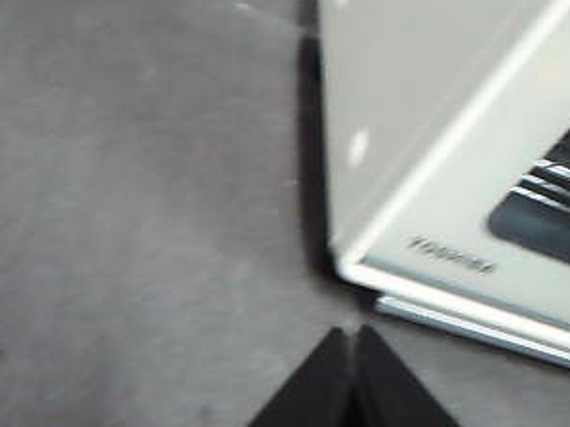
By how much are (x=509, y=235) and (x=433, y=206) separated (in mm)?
37

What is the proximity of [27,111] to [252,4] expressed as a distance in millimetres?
187

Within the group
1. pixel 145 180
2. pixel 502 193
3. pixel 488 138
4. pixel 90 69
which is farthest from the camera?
pixel 90 69

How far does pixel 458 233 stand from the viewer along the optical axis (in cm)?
34.1

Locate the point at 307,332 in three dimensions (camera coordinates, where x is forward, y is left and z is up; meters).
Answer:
(0.365, -0.010, -0.049)

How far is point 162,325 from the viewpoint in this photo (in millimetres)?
335

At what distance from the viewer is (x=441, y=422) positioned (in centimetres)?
9.1

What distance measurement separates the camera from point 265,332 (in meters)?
0.355

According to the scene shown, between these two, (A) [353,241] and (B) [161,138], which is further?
(B) [161,138]

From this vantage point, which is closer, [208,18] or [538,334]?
[538,334]

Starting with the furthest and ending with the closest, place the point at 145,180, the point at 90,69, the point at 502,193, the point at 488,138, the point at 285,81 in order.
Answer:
the point at 285,81 → the point at 90,69 → the point at 145,180 → the point at 502,193 → the point at 488,138

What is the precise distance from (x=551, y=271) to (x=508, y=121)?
0.298 feet

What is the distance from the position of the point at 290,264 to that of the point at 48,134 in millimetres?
117

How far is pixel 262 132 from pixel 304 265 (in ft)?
0.273

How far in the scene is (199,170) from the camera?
1.309ft

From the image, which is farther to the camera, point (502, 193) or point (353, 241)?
point (353, 241)

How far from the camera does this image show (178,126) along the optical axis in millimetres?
411

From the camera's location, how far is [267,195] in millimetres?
409

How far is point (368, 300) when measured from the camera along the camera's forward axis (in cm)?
39.3

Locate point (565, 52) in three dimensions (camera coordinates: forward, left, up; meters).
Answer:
(0.274, -0.091, 0.052)

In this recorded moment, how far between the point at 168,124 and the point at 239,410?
0.146 m

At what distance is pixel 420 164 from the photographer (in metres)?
0.316

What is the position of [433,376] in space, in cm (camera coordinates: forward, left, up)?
(38.1, -6.5, -7.1)
